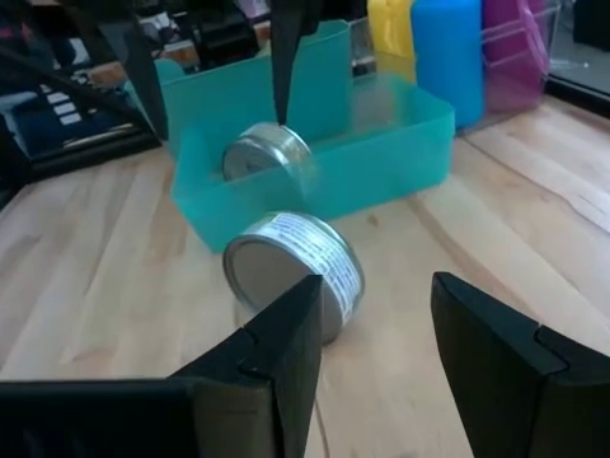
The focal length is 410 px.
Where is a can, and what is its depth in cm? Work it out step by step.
Position in the image: (290, 247)
Endpoints: (236, 239), (358, 300)
Apparent span = sqrt((358 - 236)**2 + (300 - 239)**2) = 136 px
True span ~ 7.8 cm
Depth = focal length * true span / apparent span = 410 * 7.8 / 136 = 23.5 cm
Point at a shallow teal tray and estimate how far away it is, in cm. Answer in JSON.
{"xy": [383, 159], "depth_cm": 35.2}
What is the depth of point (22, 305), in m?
0.37
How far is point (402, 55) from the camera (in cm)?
48.3
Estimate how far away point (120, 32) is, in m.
0.20
